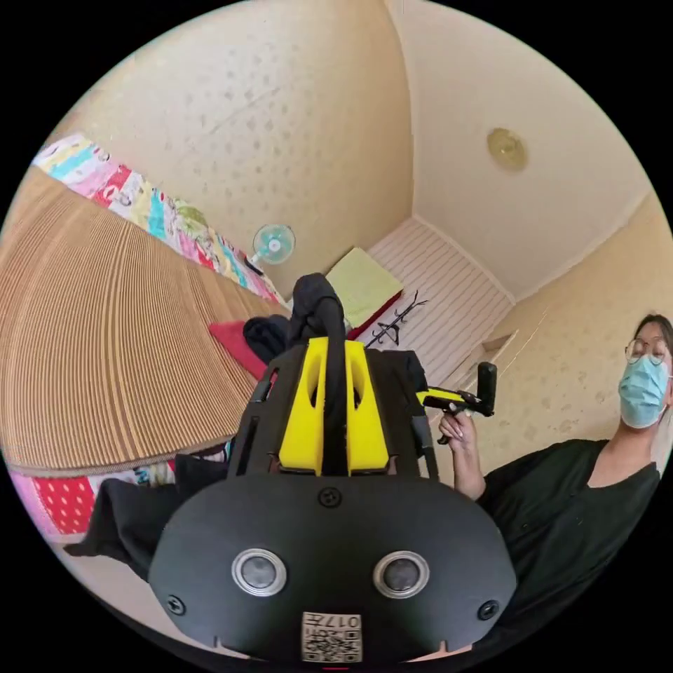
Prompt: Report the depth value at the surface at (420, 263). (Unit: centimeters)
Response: I'd estimate 278.0 cm.

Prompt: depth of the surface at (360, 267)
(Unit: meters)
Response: Approximately 2.638 m.

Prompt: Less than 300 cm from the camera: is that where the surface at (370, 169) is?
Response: yes

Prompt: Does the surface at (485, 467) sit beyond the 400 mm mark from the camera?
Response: yes

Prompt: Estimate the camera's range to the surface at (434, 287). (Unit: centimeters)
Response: Around 270.6 cm.

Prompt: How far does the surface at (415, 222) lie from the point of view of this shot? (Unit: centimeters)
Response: Maybe 286.8 cm.

